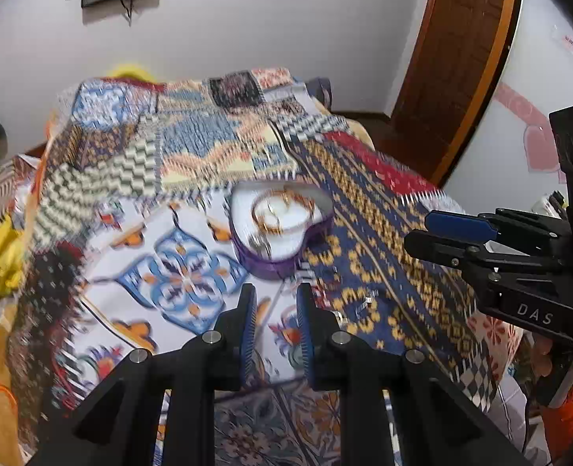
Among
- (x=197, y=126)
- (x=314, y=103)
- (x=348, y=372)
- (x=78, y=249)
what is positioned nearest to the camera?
(x=348, y=372)

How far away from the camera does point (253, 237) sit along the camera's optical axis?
204 mm

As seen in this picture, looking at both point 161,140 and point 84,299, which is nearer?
point 84,299

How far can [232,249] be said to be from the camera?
8.79 inches

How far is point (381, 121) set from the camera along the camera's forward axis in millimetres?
1996

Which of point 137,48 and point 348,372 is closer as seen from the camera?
point 348,372

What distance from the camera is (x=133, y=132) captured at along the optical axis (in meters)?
0.381

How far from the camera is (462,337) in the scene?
0.551ft

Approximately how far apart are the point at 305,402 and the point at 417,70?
223.0cm

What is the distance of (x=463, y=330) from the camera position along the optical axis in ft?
0.572

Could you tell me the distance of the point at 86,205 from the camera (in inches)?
9.06

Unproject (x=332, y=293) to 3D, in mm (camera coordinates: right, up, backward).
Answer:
(40, -52, -201)

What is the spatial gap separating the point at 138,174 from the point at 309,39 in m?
1.524

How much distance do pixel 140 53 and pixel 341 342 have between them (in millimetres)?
1462

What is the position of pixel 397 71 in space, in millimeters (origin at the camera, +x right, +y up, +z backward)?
(983, 1402, -1619)

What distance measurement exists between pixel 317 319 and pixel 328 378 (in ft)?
0.091

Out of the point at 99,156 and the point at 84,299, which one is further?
the point at 99,156

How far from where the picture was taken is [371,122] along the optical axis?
6.418 ft

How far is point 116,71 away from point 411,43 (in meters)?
2.141

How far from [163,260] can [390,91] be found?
91.21 inches

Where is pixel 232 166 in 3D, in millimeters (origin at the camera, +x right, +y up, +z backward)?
(-66, 81, -287)

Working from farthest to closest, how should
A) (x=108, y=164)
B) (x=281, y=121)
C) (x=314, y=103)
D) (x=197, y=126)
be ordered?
1. (x=314, y=103)
2. (x=281, y=121)
3. (x=197, y=126)
4. (x=108, y=164)

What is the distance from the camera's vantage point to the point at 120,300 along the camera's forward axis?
14.3 centimetres
